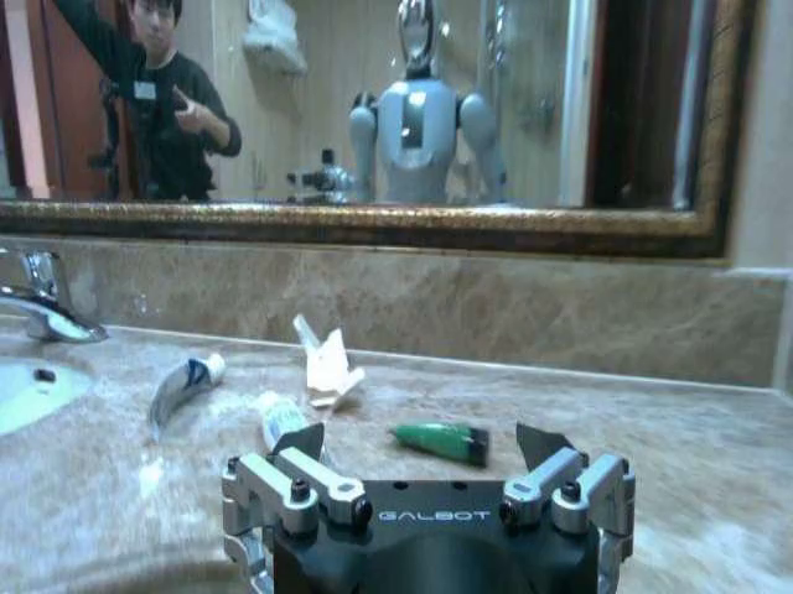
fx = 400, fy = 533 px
What does the green tube measure lengthwise?
(A) 19.3cm (B) 9.4cm
Answer: (B) 9.4cm
Tell me the distance from the viewpoint to the packet.
(A) 54.0cm (B) 30.6cm
Answer: (A) 54.0cm
For this image, determine the depth of the green tube.
(A) 39.2cm (B) 24.5cm (C) 62.9cm
Answer: (A) 39.2cm
